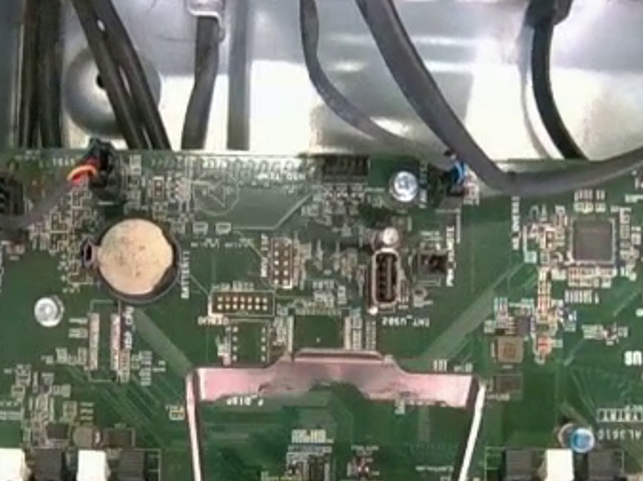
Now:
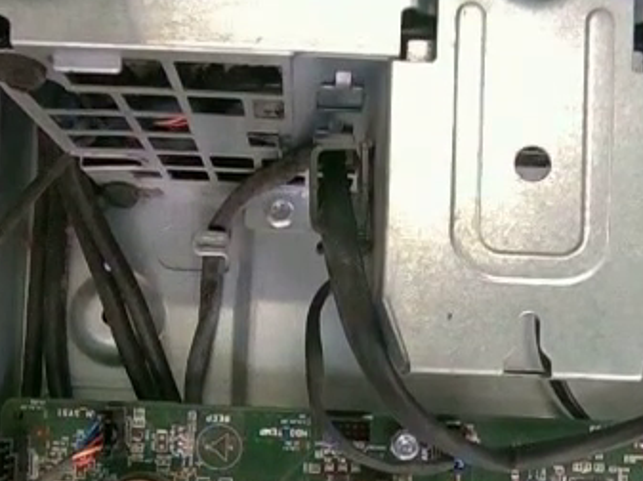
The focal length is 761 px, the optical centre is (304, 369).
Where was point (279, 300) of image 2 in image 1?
[274, 59]
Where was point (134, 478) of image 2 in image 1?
[131, 219]
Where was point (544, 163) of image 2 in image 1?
out of view
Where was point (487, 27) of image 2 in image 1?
out of view
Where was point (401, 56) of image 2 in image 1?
out of view
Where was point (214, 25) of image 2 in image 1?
out of view
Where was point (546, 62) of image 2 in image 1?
out of view
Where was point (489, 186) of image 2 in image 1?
out of view
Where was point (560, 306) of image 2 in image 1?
out of view
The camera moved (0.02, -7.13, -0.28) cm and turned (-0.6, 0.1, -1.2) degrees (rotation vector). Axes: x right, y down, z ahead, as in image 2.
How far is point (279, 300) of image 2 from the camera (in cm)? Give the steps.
Match in image 1: (274, 59)
Lens distortion: small
Corrected for the turn = (274, 59) rotated by (0.6, -0.1, 1.2) degrees = (279, 49)
Shift in y = 49 - 300 = -251 px
Pixels from centre = 49 - 369 = -320 px
Depth = (focal length * move down - pixels from centre * move ahead) / shift = (761 * (-7.13) - (-320) * (-0.28)) / (-251) = (-5425.93 - 89.6) / (-251) = -5515.53 / (-251) = 22.0 cm
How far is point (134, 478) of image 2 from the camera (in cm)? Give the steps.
Match in image 1: (131, 219)
Lens distortion: small
Corrected for the turn = (131, 219) rotated by (0.6, -0.1, 1.2) degrees = (133, 207)
Shift in y = 207 - 478 = -271 px
Pixels from centre = 207 - 369 = -162 px
Depth = (focal length * move down - pixels from centre * move ahead) / shift = (761 * (-7.13) - (-162) * (-0.28)) / (-271) = (-5425.93 - 45.36) / (-271) = -5471.29 / (-271) = 20.2 cm
